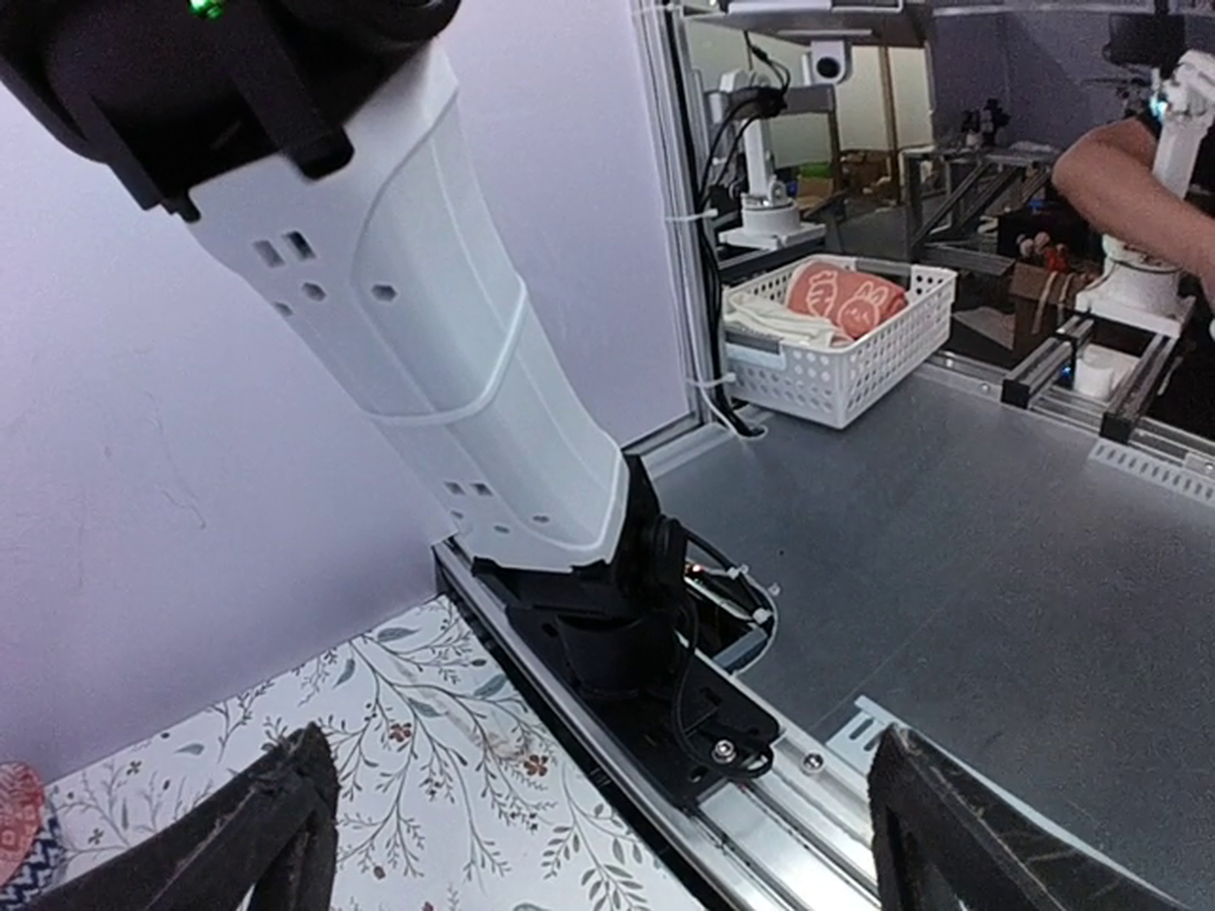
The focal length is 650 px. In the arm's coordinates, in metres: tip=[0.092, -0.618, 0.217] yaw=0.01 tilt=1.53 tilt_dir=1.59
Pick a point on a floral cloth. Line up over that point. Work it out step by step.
Floral cloth: at (466, 815)
Where the gripper would land: below the picture
Offset right in the picture ≈ -0.113 m
Offset up in the picture ≈ 0.114 m
Picture right, in the arm's axes = (cos(yaw), sin(yaw)) = (cos(0.01), sin(0.01)) = (1.000, 0.010)
Picture up, in the arm's axes = (-sin(yaw), cos(yaw)) = (-0.010, 1.000)
Move = offset right × picture right + offset up × picture up = -0.113 × (1.000, 0.010) + 0.114 × (-0.010, 1.000) = (-0.114, 0.113) m
Target = tip + move = (0.092, -0.618) + (-0.114, 0.113) = (-0.022, -0.505) m
Length of the move = √((-0.114)² + 0.113²) = 0.161 m
Lined up before moving (within 0.02 m)? 0.161 ≥ 0.02, so no
